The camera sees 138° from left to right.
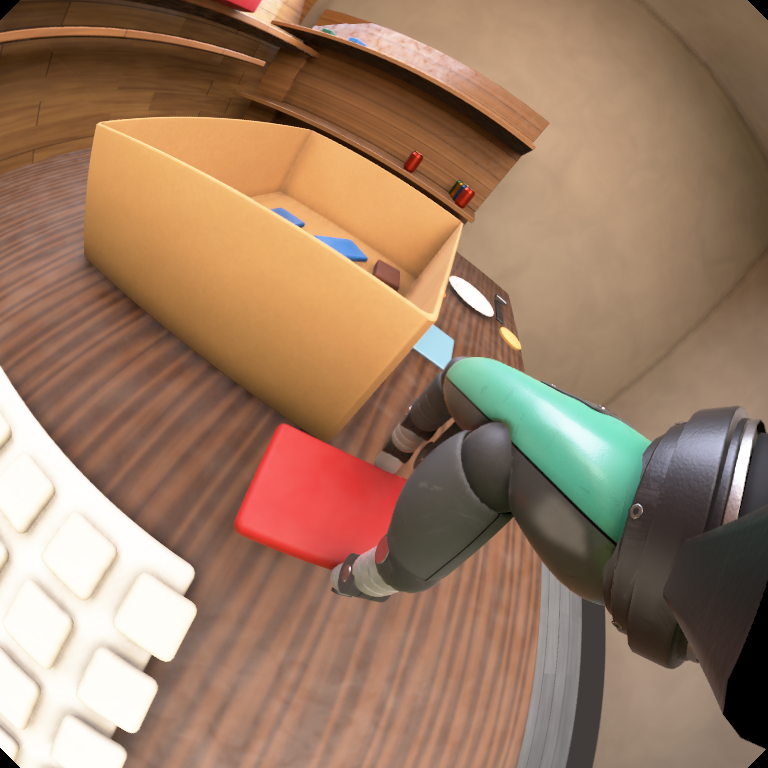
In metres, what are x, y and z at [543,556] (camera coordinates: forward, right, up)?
(0.068, 0.042, -0.046)

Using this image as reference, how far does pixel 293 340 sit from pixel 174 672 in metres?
0.31

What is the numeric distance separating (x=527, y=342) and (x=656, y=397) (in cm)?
134.2

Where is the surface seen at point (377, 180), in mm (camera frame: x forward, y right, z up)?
(659, -16, 489)

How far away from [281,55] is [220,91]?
0.42 m

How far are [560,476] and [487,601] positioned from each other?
1.229 ft

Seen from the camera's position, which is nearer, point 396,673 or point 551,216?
point 396,673

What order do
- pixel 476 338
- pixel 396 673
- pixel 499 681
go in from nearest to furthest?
1. pixel 396 673
2. pixel 499 681
3. pixel 476 338

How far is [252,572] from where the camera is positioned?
0.23 metres

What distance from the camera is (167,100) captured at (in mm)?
851

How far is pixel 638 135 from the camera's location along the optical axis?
128.0 centimetres

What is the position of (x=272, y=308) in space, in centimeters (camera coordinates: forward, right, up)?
(26.1, -9.7, 6.6)

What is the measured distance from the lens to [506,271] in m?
2.29

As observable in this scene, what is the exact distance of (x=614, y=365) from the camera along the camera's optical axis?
95.86 inches

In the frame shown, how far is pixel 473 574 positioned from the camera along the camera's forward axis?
1.131 ft

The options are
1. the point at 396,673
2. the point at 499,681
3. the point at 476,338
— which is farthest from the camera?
the point at 476,338

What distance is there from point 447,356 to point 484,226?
1.99 metres

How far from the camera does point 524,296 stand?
236.4 cm

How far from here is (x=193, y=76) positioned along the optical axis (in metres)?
0.85

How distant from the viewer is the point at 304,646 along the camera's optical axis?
0.673ft

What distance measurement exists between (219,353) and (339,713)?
0.38m

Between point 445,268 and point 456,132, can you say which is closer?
point 445,268

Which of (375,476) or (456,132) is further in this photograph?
(456,132)
